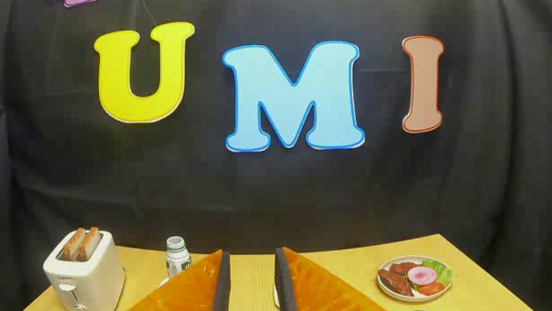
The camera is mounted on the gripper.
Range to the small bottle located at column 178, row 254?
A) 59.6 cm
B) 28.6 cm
A) 59.6 cm
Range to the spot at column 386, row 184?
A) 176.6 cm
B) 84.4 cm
B) 84.4 cm
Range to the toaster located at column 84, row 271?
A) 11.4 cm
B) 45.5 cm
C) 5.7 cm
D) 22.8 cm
B) 45.5 cm
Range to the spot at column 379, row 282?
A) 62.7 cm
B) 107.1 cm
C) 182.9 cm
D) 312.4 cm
A) 62.7 cm
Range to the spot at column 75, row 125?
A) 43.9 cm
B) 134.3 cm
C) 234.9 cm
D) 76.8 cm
D) 76.8 cm
